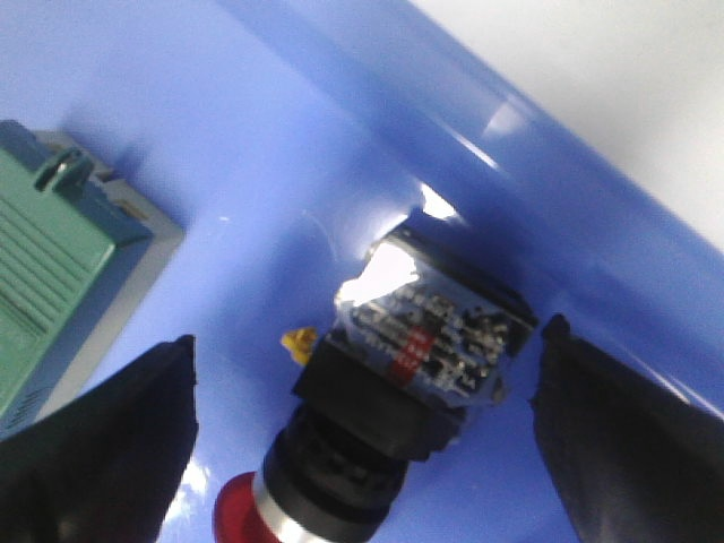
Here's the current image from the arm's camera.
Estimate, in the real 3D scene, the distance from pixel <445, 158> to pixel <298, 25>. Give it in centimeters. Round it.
about 4 cm
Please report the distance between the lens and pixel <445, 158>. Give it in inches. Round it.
about 5 in
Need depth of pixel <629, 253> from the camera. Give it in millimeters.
about 99 mm
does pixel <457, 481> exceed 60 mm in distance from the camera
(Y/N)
Y
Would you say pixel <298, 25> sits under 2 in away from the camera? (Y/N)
N
